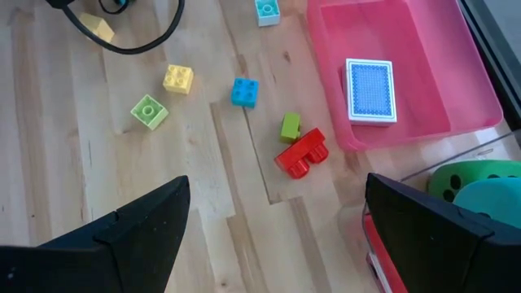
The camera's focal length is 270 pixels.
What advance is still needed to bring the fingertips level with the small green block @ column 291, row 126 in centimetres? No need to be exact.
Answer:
22 centimetres
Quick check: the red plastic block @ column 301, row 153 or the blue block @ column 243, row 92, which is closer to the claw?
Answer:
the red plastic block
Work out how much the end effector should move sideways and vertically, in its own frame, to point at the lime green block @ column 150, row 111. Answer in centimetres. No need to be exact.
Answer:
left 15 centimetres / down 3 centimetres
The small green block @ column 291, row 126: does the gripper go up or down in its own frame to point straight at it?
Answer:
down
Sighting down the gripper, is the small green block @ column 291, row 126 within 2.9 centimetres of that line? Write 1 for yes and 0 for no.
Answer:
0
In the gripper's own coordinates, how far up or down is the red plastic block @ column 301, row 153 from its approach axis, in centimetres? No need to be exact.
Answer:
down 7 centimetres
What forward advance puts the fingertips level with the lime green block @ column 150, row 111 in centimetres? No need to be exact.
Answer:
24 centimetres
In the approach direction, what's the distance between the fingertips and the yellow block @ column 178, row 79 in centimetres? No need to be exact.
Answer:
26 centimetres
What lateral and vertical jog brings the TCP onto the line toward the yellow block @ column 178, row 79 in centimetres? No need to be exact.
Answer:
left 12 centimetres / up 1 centimetre
